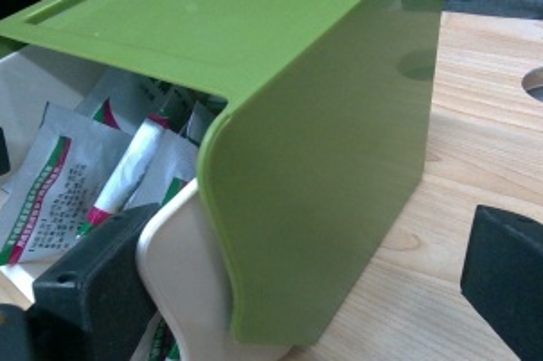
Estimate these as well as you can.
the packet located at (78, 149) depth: 15.9 cm.
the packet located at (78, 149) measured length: 6.7 cm.
